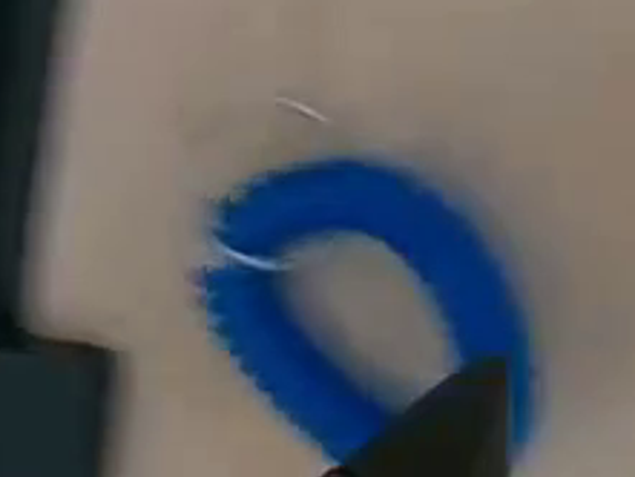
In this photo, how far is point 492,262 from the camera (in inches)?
5.35

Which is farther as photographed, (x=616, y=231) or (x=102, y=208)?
(x=102, y=208)

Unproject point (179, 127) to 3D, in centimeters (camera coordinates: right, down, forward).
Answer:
(-2.0, -1.7, 15.3)

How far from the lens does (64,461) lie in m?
0.16

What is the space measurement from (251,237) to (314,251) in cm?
1.0

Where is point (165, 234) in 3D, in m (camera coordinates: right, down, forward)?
(-0.023, -0.001, 0.157)

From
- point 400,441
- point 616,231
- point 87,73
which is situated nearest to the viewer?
point 400,441

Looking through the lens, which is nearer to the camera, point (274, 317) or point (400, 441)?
point (400, 441)

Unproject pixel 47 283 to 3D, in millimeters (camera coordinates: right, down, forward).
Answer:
(-42, 7, 165)

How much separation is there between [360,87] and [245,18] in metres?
0.02

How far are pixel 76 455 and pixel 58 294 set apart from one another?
0.03 metres

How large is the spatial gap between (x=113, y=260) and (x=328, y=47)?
1.95 inches

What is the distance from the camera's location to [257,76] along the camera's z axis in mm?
147

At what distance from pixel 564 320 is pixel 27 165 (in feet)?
0.29

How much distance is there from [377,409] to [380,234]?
1.09 inches

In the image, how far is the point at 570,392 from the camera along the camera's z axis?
13.8 cm

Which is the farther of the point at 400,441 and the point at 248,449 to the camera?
the point at 248,449

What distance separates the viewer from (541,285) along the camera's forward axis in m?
0.14

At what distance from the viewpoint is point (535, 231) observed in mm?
136

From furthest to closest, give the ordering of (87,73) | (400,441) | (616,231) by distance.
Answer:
1. (87,73)
2. (616,231)
3. (400,441)

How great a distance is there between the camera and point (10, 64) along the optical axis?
160 mm

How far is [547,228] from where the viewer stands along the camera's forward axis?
0.14 m

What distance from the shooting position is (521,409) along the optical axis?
0.14 metres
